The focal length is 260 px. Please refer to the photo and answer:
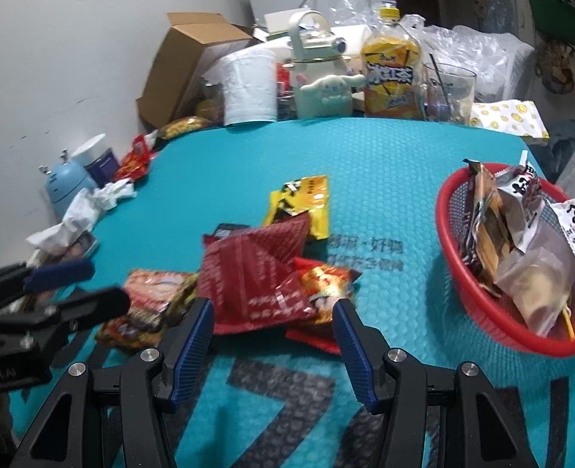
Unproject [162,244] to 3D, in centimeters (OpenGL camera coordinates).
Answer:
(-13.6, -1.2, -26.3)

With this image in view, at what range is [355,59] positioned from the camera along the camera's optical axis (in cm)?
33.4

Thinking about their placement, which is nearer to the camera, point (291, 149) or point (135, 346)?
point (135, 346)

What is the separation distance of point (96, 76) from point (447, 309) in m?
0.65

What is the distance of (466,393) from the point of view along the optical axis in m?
0.05

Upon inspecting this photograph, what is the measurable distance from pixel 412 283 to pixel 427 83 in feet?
0.98

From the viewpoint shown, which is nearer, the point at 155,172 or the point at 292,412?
the point at 292,412

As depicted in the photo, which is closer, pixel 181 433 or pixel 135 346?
pixel 181 433

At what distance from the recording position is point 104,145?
0.36 metres

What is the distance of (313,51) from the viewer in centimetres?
30.7

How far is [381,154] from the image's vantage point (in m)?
0.29

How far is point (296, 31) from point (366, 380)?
392mm

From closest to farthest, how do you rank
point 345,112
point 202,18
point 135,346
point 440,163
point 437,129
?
point 135,346 < point 440,163 < point 437,129 < point 345,112 < point 202,18

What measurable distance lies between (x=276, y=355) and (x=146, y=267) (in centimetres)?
16.6

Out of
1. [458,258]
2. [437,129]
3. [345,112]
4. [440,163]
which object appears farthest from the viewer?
[345,112]

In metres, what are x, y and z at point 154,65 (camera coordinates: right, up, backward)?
(-0.258, 0.335, -0.390)

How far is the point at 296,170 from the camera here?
1.003 ft

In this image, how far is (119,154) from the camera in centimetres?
45.4

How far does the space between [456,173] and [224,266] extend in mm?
193

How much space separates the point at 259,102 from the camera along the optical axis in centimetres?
37.2

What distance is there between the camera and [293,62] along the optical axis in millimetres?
341

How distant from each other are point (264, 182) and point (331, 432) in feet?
0.85

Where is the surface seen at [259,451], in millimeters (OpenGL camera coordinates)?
(-15, -132, -119)
